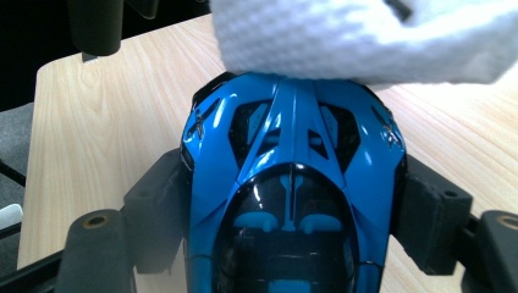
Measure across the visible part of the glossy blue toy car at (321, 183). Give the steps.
Actual size ≈ 5.5 cm
Edge pixels: (192, 183), (395, 183)
Size in pixels = 395 − 192 = 203 px
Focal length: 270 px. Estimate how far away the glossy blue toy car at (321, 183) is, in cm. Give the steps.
Depth = focal length × actual size ÷ size in pixels = 270 × 5.5 ÷ 203 = 7.3 cm
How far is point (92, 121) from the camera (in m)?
0.29
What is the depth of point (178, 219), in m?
0.08
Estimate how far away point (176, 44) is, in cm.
39.1
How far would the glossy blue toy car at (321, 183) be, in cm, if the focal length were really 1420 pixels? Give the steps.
Depth = focal length × actual size ÷ size in pixels = 1420 × 5.5 ÷ 203 = 38.5 cm
